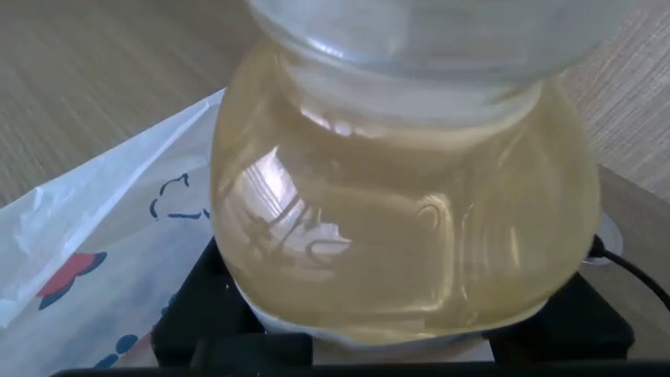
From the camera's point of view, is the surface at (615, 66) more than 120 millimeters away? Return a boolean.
true
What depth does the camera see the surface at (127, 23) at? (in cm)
The surface at (127, 23) sits about 35.2 centimeters away.
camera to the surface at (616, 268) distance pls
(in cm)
About 21.5 centimeters from the camera.
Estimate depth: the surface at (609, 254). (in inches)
Looks like 8.6 inches.
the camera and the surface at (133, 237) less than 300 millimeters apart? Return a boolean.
true
